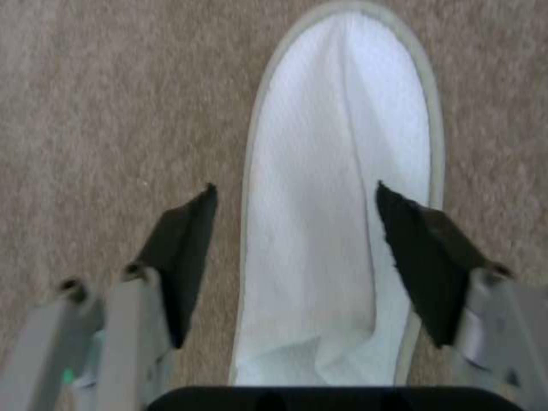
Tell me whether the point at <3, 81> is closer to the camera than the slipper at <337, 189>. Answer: No
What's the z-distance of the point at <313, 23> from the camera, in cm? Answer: Maybe 15.8 centimeters.
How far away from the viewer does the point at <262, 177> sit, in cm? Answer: I'd say 16.3 centimeters.
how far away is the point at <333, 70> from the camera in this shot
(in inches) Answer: It's roughly 5.7 inches from the lens.
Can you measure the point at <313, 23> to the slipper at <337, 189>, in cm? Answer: About 7.6 centimeters apart.
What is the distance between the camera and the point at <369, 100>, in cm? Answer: Close to 14.0 centimeters.
